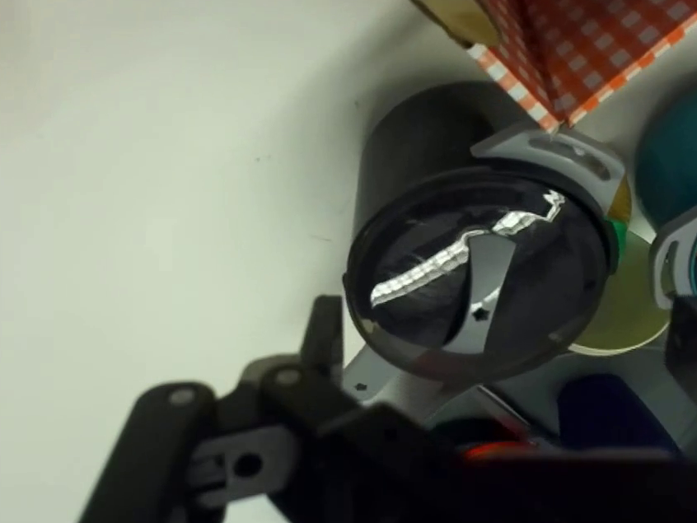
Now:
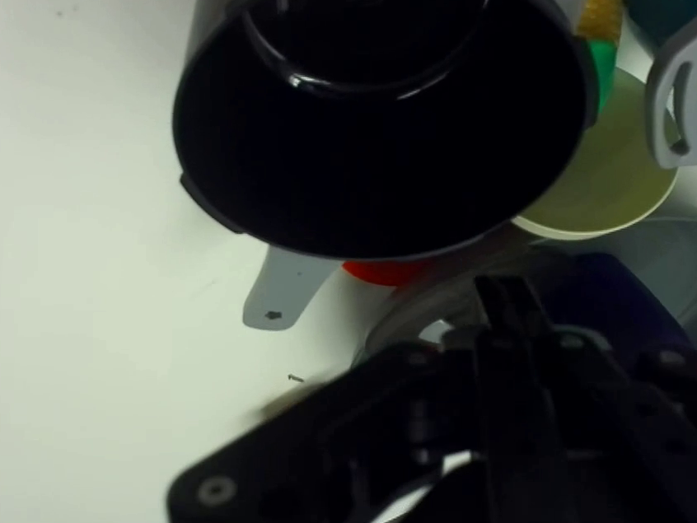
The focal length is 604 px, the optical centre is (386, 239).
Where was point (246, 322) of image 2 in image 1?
hidden
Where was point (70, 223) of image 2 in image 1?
[209, 302]
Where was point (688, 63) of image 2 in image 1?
[676, 242]
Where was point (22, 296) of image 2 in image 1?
[151, 355]
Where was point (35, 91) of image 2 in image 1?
[223, 206]
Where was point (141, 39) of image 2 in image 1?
[304, 180]
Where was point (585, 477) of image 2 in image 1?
on the gripper
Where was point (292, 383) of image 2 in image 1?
hidden
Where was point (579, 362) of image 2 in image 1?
on the gripper
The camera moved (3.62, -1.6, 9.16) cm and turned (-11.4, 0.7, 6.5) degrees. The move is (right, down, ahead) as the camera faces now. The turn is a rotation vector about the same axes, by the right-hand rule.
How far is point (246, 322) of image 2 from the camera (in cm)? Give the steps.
In image 1: hidden, so can't triangulate
Estimated depth ≈ 26.6 cm
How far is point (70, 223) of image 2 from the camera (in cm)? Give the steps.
In image 1: (209, 302)
Lens distortion: small
Without the rotation = (209, 302) rotated by (11.4, -0.7, -6.5) degrees = (203, 202)
Disparity in x = 203 - 70 = 133 px
Pixels from centre = 203 - 386 = -183 px
Depth = (focal length × move right - pixels from centre × move ahead) / disparity = (604 × 3.62 - (-183) × 9.16) / 133 = (2186.48 - (-1676.28)) / 133 = 3862.76 / 133 = 29.0 cm
